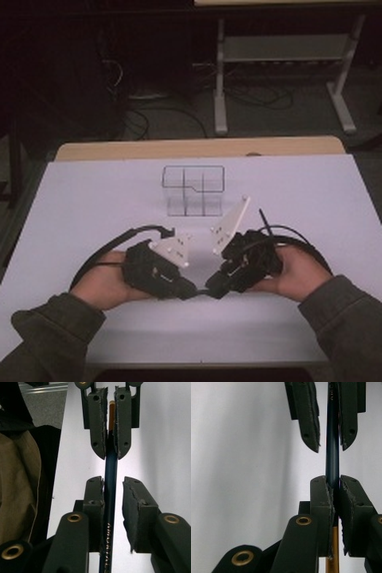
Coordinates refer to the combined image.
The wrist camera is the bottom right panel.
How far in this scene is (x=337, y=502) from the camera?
3.45 inches

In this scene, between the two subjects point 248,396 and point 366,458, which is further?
point 248,396

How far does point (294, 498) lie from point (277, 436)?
3.01 inches

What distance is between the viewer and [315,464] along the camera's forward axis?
0.206 metres

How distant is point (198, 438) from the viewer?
22.9cm

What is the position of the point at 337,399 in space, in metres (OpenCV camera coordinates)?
(0.026, -0.040, 0.092)

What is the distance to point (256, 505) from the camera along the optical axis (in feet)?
0.653

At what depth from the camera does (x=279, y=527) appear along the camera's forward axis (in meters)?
0.190

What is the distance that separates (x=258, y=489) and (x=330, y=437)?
0.126 metres

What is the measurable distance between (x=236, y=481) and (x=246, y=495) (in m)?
0.019

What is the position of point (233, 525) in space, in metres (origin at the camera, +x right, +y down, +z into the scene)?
(-0.052, 0.048, 0.195)

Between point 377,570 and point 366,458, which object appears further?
point 366,458

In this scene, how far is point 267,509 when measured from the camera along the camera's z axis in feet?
0.645

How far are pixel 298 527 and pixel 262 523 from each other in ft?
0.455

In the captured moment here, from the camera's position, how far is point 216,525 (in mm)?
197

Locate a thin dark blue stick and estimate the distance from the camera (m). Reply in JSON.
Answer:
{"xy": [332, 458], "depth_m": 0.091}

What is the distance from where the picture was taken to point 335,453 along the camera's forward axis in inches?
3.61

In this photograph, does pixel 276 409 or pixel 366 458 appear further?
pixel 276 409
